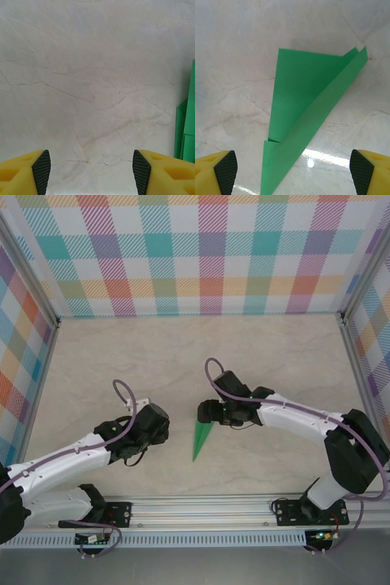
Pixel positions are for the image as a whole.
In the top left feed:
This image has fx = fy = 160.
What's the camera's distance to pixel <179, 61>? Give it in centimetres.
22.4 cm.
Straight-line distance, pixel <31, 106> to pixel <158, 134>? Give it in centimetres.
15.5 cm.
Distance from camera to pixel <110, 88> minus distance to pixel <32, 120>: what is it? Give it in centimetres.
2.6 cm.
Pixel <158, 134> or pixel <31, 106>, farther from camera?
Pixel <158, 134>.
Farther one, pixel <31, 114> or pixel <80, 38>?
Pixel <80, 38>.
